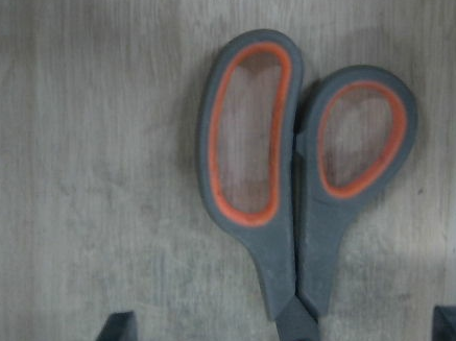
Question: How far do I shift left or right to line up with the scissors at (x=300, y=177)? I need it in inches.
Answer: 0.3 inches to the right

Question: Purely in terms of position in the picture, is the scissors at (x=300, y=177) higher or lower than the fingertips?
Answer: higher

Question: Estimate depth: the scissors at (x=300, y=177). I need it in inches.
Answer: about 6.9 inches

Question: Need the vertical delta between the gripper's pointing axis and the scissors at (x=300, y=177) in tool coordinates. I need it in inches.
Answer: 1.8 inches up

